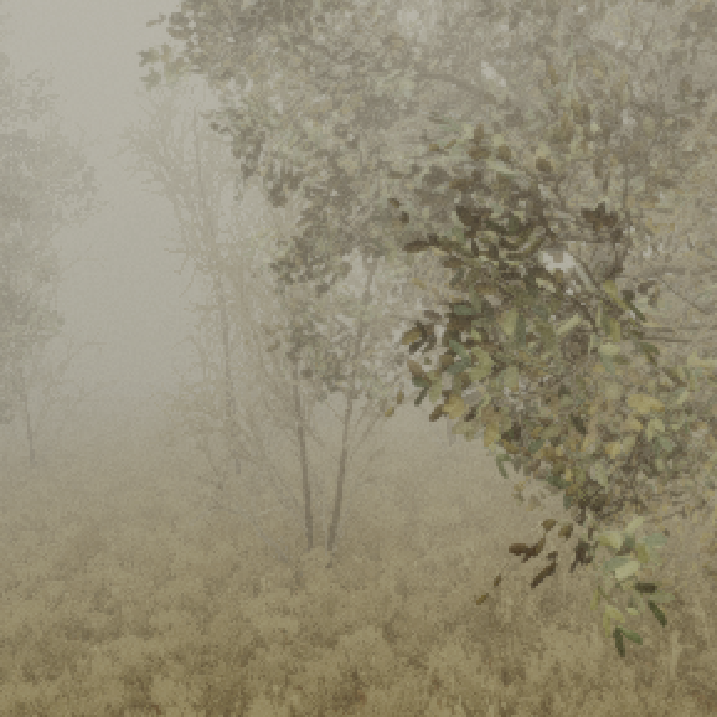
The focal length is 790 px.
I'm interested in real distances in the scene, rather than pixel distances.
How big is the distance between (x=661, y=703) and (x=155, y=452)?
60.3ft

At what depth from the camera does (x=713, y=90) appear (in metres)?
8.10

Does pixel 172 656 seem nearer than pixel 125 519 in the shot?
Yes

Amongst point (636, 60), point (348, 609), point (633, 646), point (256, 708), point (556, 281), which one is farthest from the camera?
point (348, 609)

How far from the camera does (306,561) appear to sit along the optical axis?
1182cm

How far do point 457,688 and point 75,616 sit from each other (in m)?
5.65

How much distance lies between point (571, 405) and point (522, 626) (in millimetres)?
3503

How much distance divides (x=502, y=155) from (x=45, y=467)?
66.5 ft

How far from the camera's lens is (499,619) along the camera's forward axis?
883 centimetres

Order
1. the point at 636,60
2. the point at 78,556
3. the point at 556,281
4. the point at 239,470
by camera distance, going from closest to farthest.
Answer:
the point at 556,281
the point at 636,60
the point at 78,556
the point at 239,470

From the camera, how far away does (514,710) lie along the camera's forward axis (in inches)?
297

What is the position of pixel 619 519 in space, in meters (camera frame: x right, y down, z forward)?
(2.61, 1.56, 8.21)

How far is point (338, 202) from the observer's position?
9252 millimetres

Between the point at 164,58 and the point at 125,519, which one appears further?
the point at 125,519

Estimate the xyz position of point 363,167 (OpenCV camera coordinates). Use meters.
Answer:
(0.05, -2.26, 9.03)

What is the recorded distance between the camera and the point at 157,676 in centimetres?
790

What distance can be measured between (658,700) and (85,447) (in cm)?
2098

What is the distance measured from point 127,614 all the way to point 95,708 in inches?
95.1

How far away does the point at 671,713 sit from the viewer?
21.1ft

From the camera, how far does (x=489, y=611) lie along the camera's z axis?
28.9 feet

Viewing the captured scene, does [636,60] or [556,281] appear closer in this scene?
[556,281]

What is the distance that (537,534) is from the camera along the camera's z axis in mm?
12365

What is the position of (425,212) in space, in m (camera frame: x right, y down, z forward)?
(0.72, -1.62, 8.42)
